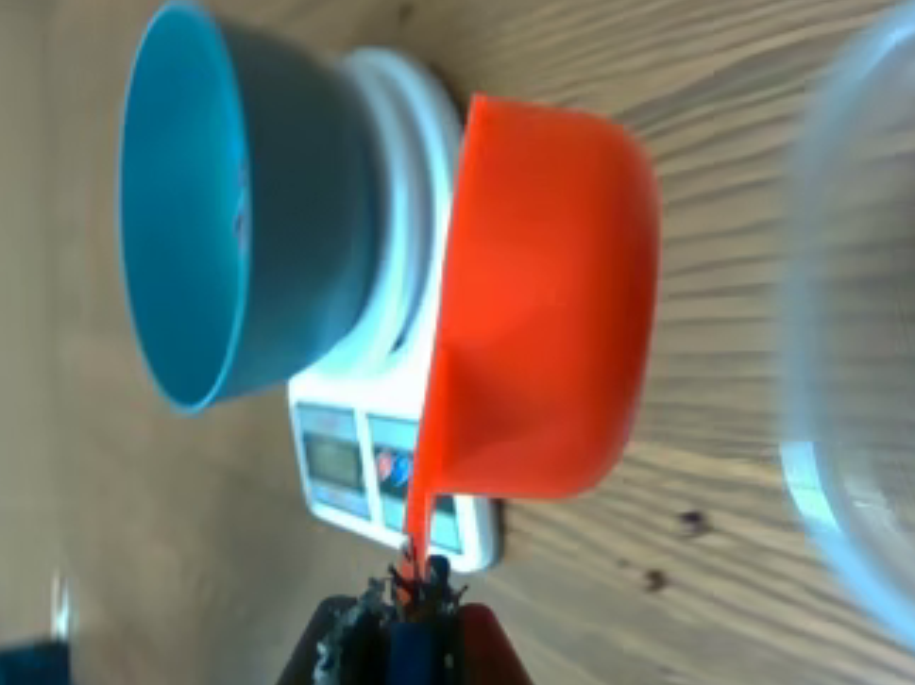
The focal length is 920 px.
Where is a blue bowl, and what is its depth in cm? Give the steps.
Location: (276, 284)
Endpoints: (246, 29), (246, 392)
Apparent size = 392 − 29 = 363 px
Physical size ≈ 13.3 cm
Distance = focal length × physical size ÷ apparent size = 920 × 13.3 ÷ 363 = 33.7 cm
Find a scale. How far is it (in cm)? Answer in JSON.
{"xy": [358, 392], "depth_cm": 41.7}
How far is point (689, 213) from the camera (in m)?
0.283
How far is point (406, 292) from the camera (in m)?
0.362
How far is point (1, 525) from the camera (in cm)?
107.9
